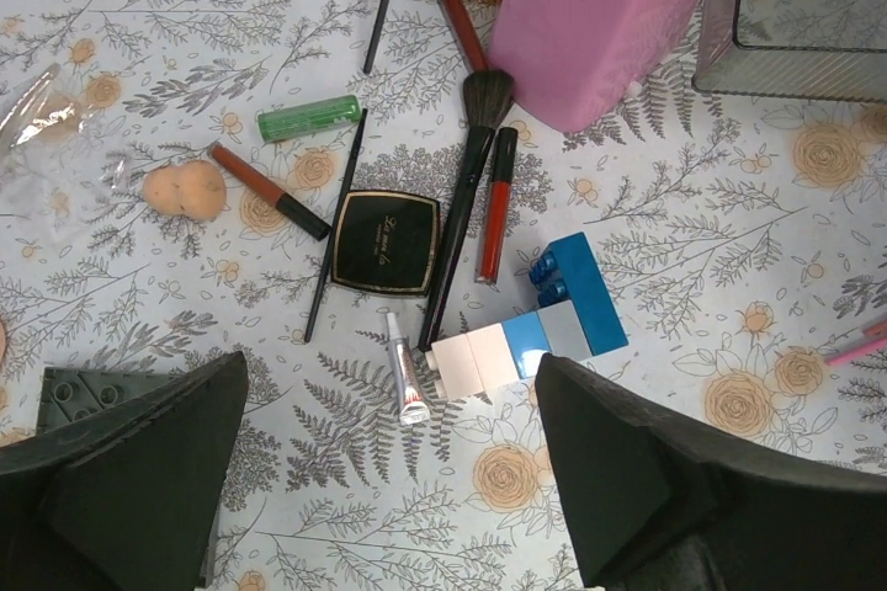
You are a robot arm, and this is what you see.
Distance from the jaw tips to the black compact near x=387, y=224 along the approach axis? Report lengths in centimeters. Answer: ~17.1 centimetres.
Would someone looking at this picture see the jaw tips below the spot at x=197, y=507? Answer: No.
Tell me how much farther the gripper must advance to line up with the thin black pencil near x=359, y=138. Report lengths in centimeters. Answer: ~23.6 centimetres.
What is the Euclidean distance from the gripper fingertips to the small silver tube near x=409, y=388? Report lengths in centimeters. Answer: ~18.4 centimetres.
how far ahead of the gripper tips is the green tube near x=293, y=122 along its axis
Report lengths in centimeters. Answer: ~23.9 centimetres.
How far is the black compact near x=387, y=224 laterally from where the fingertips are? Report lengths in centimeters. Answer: 0.3 centimetres to the left.
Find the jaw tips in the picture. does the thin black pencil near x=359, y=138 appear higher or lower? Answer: Higher.
